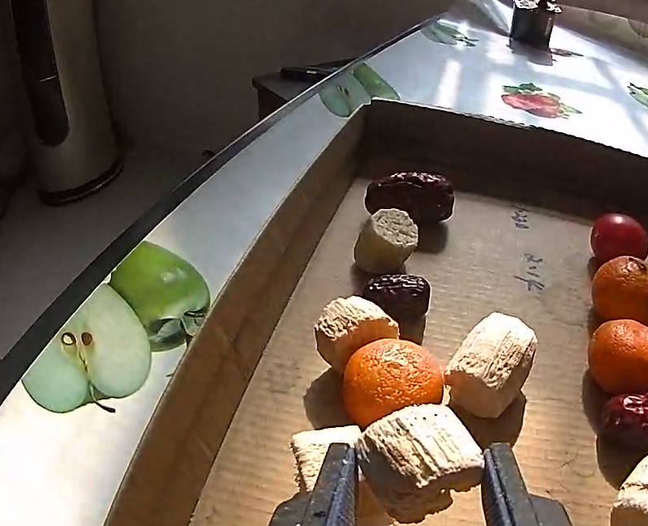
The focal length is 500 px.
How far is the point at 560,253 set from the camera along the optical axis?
0.766 feet

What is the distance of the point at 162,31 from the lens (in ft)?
5.220

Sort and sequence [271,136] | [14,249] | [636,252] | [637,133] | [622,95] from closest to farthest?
1. [636,252]
2. [271,136]
3. [637,133]
4. [622,95]
5. [14,249]

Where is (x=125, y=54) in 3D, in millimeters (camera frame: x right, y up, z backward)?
(-790, 807, -1702)

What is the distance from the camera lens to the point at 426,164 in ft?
0.976

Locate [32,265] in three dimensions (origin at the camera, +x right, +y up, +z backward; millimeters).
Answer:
(-985, 24, -1472)

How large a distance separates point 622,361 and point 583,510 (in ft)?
0.183

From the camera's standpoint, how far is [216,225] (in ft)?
0.777

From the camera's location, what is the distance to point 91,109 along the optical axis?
1662mm

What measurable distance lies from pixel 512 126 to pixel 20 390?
28.2 centimetres

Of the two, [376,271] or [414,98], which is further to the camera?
[414,98]

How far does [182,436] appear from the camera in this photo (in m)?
0.143

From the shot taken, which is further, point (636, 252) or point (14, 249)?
point (14, 249)

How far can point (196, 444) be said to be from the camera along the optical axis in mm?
149

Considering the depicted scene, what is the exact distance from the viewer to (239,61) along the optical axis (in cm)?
156.2

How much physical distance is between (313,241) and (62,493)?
0.516 feet

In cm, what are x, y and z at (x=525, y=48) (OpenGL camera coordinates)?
(24.5, 28.7, -56.7)

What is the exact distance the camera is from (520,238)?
0.242 meters

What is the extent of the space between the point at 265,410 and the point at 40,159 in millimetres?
1861

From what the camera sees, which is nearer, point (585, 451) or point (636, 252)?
point (585, 451)

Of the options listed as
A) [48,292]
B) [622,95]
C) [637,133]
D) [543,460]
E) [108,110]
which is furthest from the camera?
[108,110]

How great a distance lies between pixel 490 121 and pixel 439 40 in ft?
1.004

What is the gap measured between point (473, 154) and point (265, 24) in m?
1.380
